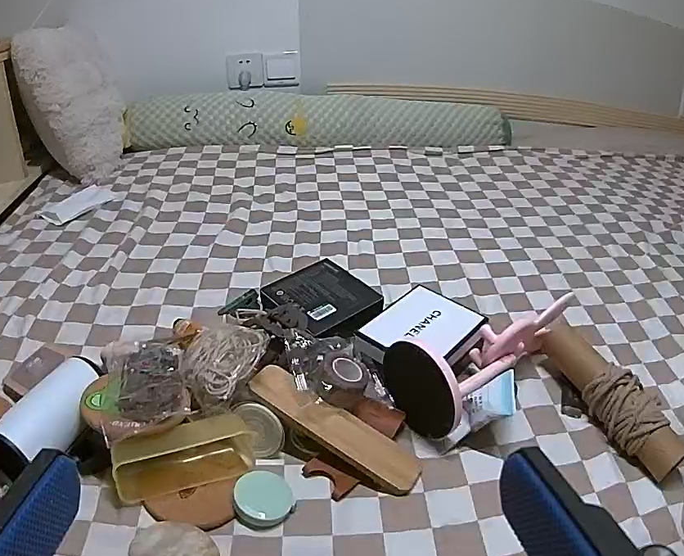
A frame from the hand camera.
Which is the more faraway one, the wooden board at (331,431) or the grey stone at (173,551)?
Probably the wooden board.
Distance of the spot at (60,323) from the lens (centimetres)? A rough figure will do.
About 54 centimetres.
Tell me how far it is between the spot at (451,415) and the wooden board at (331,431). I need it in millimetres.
Roughly 104 millimetres.
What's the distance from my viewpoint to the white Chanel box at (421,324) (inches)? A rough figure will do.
20 inches.
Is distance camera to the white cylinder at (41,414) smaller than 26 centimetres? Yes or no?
No
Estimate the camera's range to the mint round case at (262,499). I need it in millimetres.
I'd say 375 millimetres.
